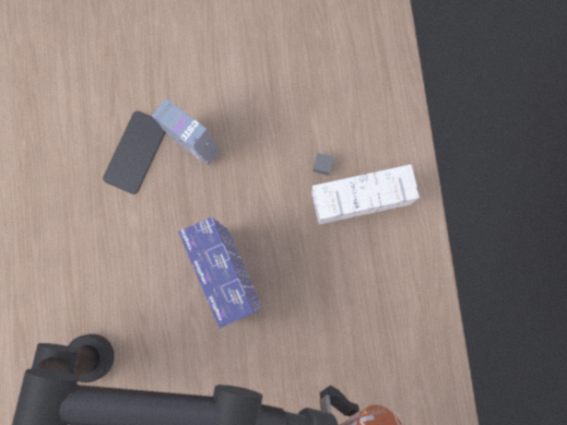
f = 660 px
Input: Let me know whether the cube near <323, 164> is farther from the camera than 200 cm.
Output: no
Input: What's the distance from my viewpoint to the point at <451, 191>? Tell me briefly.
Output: Around 210.2 cm.
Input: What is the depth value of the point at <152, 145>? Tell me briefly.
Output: 129.8 cm.
